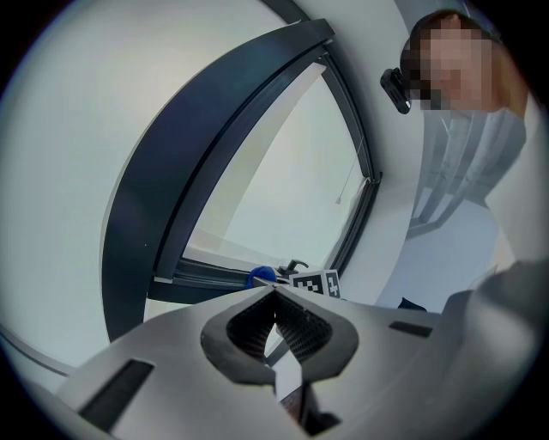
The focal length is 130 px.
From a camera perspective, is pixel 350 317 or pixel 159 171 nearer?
pixel 350 317

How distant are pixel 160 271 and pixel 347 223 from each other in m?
0.86

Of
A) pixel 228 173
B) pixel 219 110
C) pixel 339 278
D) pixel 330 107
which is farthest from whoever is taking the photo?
pixel 339 278

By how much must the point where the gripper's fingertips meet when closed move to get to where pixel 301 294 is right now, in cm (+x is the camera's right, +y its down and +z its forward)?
(1.3, 0.1, -2.2)

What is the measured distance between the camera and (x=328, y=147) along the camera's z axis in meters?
0.46

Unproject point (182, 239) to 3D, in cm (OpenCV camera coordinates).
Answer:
(-14.2, 2.8, 17.8)

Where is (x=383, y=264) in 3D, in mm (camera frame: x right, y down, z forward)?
(622, 243, 581)

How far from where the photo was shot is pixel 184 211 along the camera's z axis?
0.562ft

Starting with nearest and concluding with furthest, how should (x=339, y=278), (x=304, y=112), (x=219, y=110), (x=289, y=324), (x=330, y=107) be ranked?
(x=289, y=324), (x=219, y=110), (x=304, y=112), (x=330, y=107), (x=339, y=278)

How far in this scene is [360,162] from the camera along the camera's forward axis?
0.64 meters

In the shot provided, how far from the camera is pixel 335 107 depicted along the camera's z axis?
0.42 meters

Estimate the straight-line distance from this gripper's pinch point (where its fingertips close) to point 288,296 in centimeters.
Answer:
2.5

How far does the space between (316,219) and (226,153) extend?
447mm

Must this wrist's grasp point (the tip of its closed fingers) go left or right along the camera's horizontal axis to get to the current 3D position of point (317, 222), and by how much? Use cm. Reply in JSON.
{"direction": "right", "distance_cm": 18.7}

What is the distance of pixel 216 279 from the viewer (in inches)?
10.02

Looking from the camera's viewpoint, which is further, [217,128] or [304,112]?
[304,112]

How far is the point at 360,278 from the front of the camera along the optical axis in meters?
0.64

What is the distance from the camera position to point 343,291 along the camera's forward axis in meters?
0.67

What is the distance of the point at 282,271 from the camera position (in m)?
0.45

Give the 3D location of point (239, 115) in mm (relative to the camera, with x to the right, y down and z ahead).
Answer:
(-55, -172, 173)

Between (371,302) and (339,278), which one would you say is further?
(339,278)

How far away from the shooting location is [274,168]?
34.2cm

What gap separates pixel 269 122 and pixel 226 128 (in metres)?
0.18

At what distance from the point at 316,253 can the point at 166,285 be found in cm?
60.8

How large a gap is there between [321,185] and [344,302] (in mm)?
487

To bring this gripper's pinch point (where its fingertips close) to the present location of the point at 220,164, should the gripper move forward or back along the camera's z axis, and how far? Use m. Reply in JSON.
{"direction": "forward", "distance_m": 0.074}

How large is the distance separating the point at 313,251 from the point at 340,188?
13.29 inches
